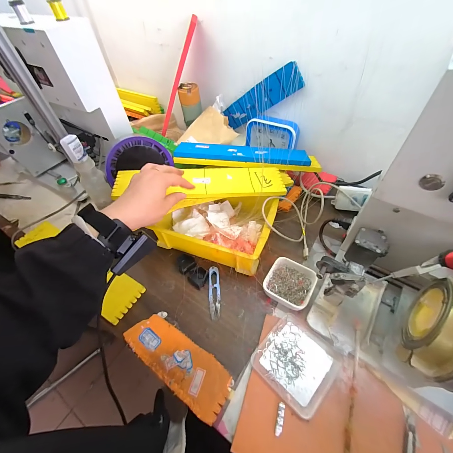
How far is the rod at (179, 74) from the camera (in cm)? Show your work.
Edge pixels: (195, 15), (162, 134)
True size ≈ 33.8 cm
Size in pixels = √((195 − 162)² + (134 − 15)²) = 123 px
Focal length ≈ 230 px
Distance from the camera = focal length × true size / size in pixels = 230 × 33.8 / 123 = 63.2 cm
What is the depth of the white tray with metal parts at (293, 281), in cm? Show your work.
Edge pixels: (267, 272), (311, 296)
True size ≈ 9.3 cm
Size in pixels = √((311 − 267)² + (296 − 272)²) = 50 px
Distance from the camera = focal length × true size / size in pixels = 230 × 9.3 / 50 = 42.8 cm
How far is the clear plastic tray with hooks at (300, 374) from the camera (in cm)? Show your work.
Edge pixels: (264, 336), (326, 393)
True size ≈ 13.1 cm
Size in pixels = √((326 − 264)² + (393 − 336)²) = 84 px
Distance from the camera = focal length × true size / size in pixels = 230 × 13.1 / 84 = 35.9 cm
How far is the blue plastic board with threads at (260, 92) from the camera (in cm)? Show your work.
Edge pixels: (228, 119), (300, 72)
True size ≈ 22.3 cm
Size in pixels = √((300 − 228)² + (119 − 72)²) = 86 px
Distance from the camera = focal length × true size / size in pixels = 230 × 22.3 / 86 = 59.6 cm
